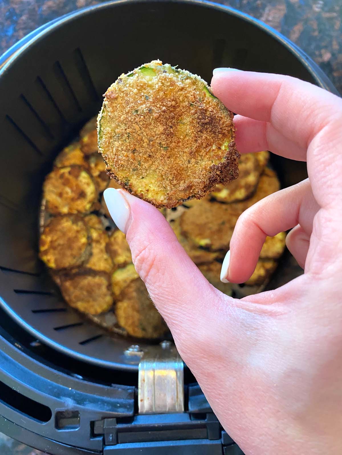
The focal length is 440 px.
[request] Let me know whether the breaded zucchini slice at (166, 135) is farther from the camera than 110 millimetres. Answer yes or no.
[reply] Yes
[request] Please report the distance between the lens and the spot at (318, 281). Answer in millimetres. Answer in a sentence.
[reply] The distance from the camera to the spot at (318, 281) is 129 millimetres.
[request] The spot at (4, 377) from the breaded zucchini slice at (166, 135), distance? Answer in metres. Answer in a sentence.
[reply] Measured in 3D, the distance from the spot at (4, 377) to the breaded zucchini slice at (166, 135) is 0.111 metres.
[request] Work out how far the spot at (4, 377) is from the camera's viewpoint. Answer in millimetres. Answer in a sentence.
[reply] From where the picture was taken, the spot at (4, 377) is about 169 millimetres away.
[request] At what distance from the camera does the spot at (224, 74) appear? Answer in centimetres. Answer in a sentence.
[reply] Relative to the camera, the spot at (224, 74) sits at a depth of 16.7 centimetres.
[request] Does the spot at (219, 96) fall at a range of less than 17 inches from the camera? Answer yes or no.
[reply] Yes
